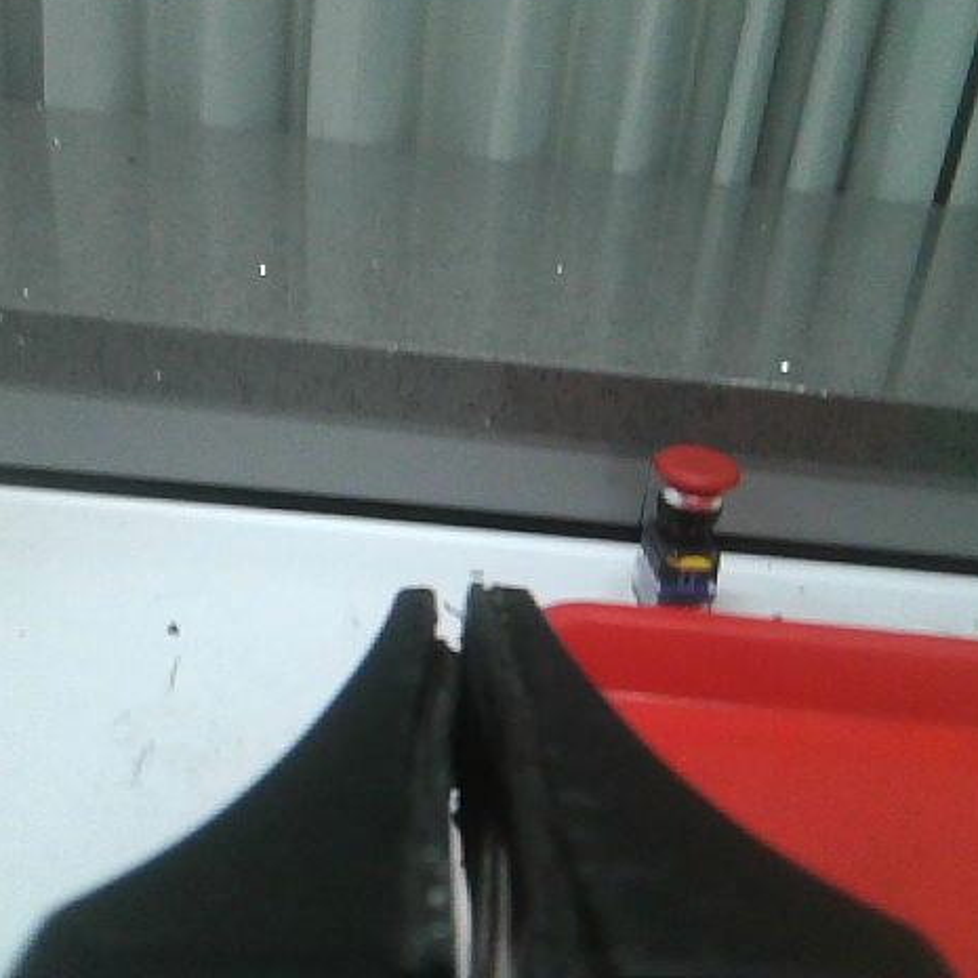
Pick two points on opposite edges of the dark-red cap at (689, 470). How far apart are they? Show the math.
Physical span ≈ 3.7 cm
Edge pixels: (657, 470), (739, 470)
Apparent span = 739 − 657 = 82 px
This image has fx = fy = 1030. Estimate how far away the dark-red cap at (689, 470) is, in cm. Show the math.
Distance = focal length × physical span ÷ apparent span = 1030 × 3.7 ÷ 82 = 46.5 cm
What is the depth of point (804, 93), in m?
1.12
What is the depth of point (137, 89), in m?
1.14
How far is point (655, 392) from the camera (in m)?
0.52
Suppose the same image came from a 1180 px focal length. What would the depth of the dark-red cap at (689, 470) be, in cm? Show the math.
Distance = focal length × physical span ÷ apparent span = 1180 × 3.7 ÷ 82 = 53.2 cm
